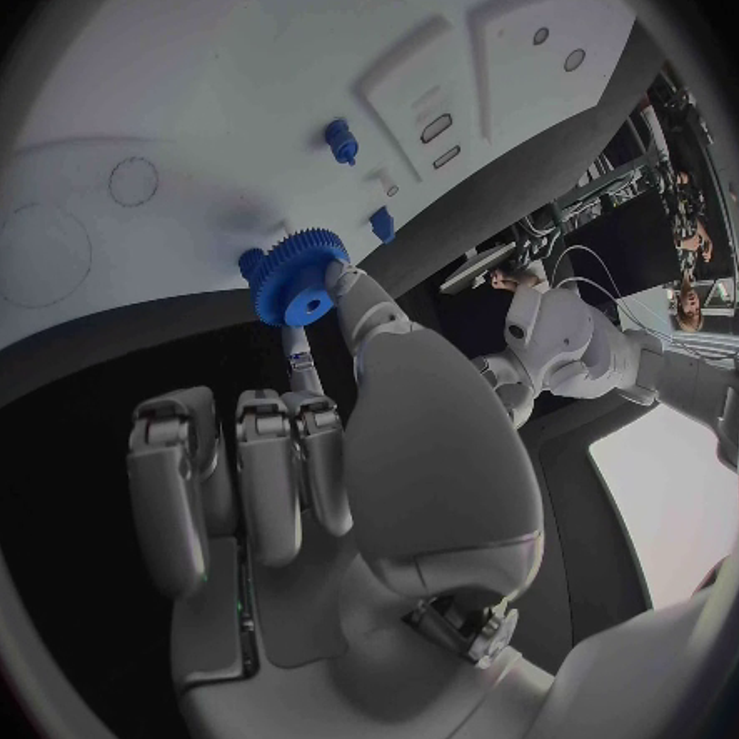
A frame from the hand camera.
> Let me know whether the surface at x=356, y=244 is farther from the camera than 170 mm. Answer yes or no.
yes
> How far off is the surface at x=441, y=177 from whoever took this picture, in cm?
That's 16.7 cm.
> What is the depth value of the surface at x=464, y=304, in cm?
253.6 cm.
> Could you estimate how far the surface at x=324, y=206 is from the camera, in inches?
Depth: 5.9 in.
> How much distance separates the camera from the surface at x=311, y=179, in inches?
It's roughly 4.7 in from the lens.
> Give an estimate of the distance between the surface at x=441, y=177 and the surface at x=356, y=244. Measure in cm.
It's about 10.8 cm.
